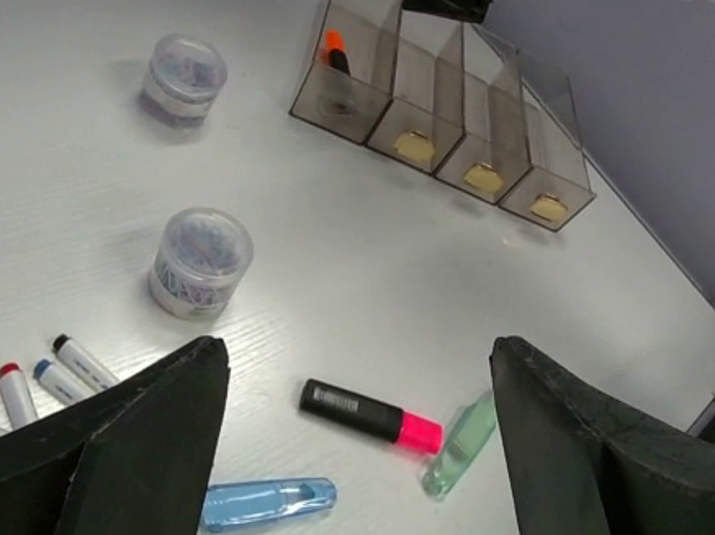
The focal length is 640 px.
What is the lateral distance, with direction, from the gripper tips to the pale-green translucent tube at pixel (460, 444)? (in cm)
Right: 6.5cm
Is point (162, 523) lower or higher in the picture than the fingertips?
Lower
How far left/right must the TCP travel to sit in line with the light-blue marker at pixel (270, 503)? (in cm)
Left: 6.2cm
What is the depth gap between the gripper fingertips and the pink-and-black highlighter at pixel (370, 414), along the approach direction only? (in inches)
About 5.0in
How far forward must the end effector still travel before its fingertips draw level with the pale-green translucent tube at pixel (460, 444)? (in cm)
About 12.5cm
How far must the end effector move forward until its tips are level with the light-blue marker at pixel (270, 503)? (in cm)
About 5.7cm
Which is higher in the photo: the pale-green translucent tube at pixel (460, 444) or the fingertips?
The fingertips
